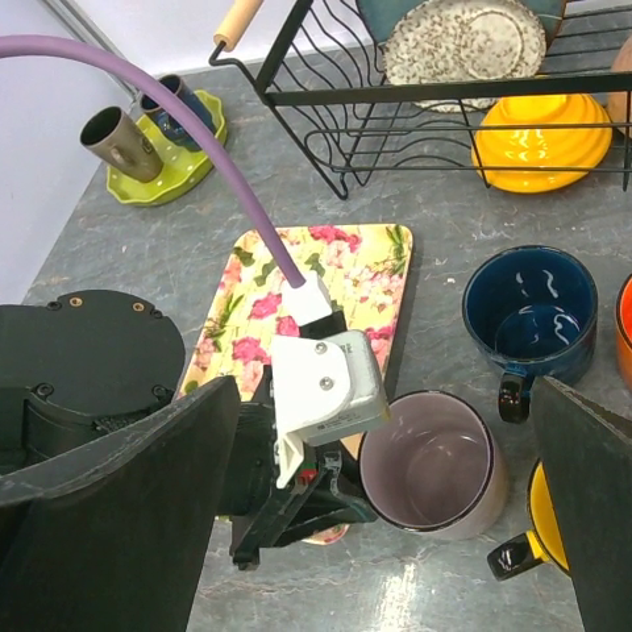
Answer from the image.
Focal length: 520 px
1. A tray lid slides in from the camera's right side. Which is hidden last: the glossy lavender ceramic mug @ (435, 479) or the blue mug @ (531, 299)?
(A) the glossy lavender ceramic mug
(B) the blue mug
(A)
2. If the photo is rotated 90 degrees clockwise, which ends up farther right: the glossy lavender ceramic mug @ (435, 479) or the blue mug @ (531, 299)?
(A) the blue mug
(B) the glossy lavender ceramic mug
(A)
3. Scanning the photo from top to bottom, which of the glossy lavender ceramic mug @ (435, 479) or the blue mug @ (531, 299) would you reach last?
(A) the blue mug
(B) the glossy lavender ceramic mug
(B)
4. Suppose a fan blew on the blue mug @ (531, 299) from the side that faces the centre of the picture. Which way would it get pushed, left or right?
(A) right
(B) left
(A)
